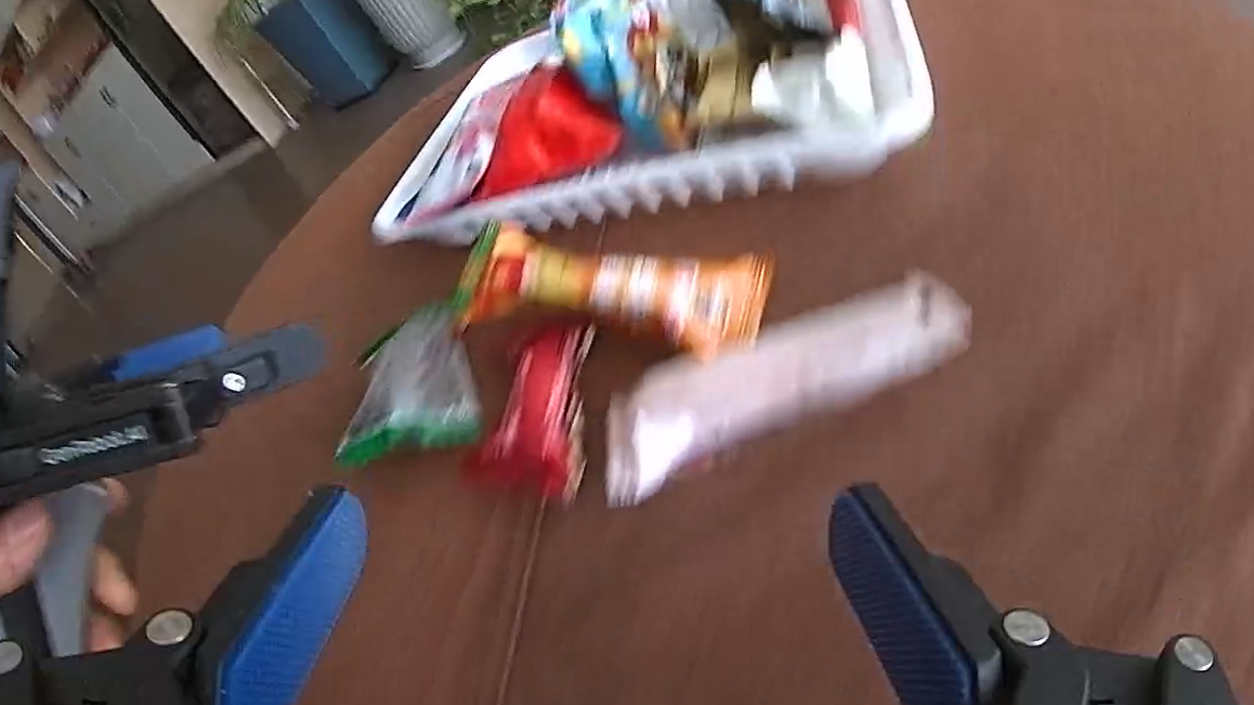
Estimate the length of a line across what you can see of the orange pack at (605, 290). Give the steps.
True size ≈ 10.6 cm
Edge pixels: (460, 276), (765, 307)
Size in the image = sqrt((765 - 460)^2 + (307 - 276)^2) = 307 px
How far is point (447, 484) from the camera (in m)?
0.230
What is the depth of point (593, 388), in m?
0.227
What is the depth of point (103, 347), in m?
2.448
